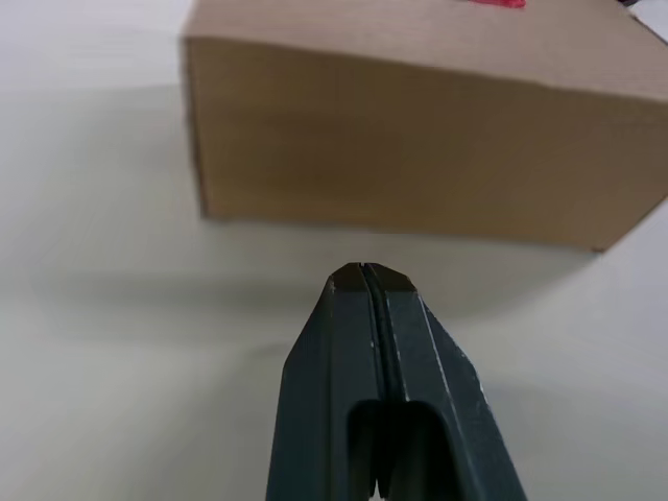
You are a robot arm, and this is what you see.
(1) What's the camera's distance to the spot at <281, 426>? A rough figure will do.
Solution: Depth: 2 inches.
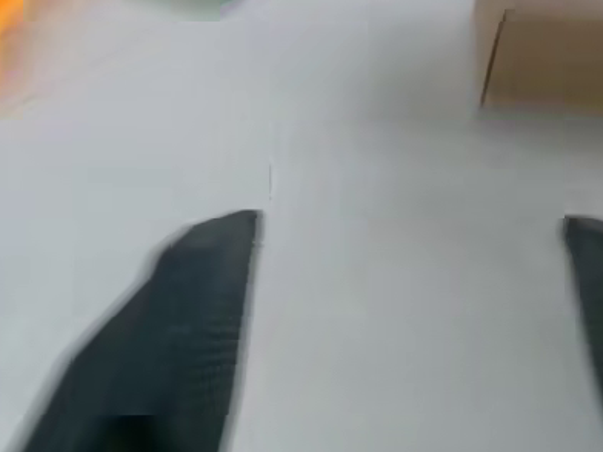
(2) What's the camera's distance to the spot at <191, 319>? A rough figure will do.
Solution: Depth: 3 inches.
